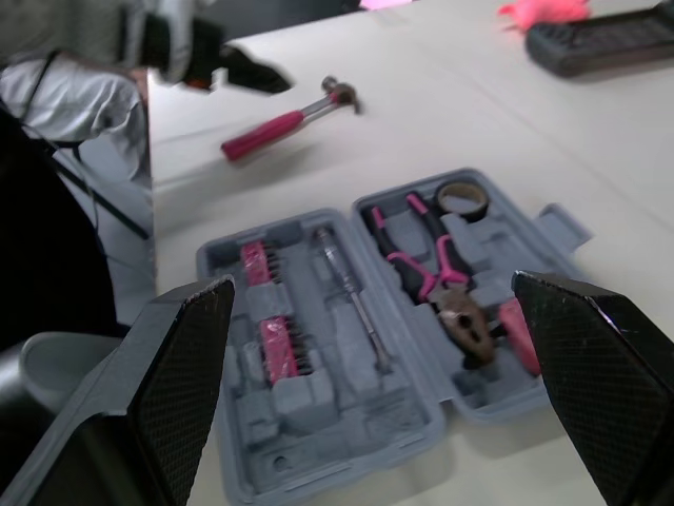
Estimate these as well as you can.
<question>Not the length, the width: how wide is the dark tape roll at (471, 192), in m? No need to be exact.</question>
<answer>0.04</answer>
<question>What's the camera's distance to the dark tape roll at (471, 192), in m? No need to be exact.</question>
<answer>0.35</answer>
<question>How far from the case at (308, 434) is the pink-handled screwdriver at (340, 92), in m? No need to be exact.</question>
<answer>0.39</answer>
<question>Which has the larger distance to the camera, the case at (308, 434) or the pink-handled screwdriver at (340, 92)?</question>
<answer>pink-handled screwdriver</answer>
